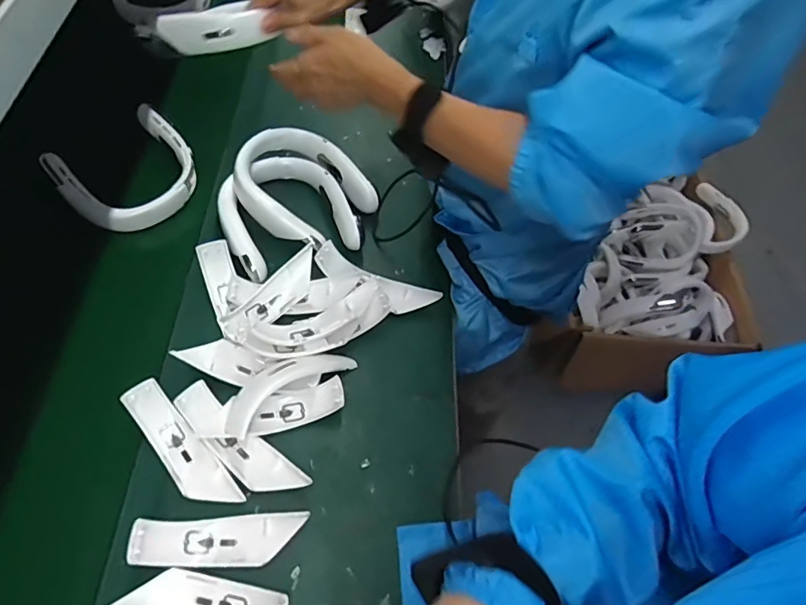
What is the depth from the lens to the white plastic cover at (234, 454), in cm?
59.3
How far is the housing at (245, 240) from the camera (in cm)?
76.3
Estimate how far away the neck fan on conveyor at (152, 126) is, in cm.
80.0
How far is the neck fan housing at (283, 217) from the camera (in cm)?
76.1
